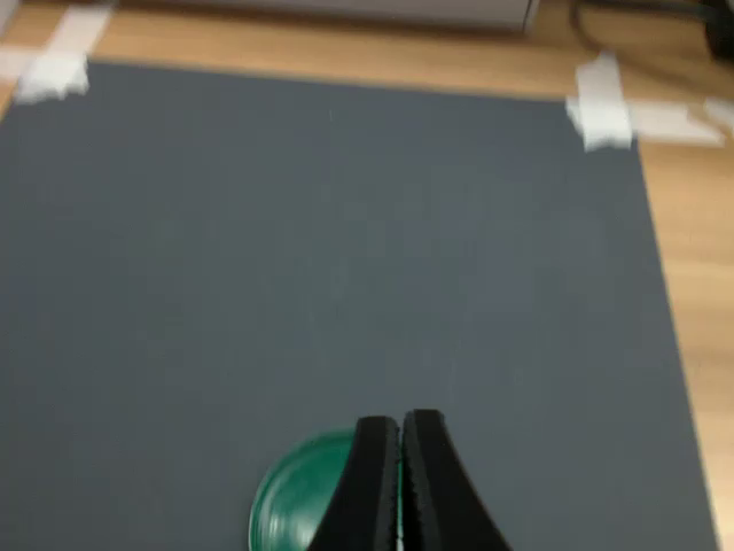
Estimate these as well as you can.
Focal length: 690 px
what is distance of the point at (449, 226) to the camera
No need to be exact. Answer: 16 inches
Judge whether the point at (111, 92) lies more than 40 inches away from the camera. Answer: nope
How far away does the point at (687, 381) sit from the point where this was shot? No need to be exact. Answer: 14 inches
